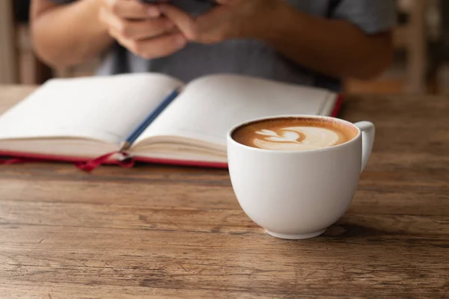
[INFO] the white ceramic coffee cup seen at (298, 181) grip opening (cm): 9
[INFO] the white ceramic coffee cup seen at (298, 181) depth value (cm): 64
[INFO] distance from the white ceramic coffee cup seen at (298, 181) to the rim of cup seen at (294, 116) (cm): 8
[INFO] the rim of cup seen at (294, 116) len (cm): 10
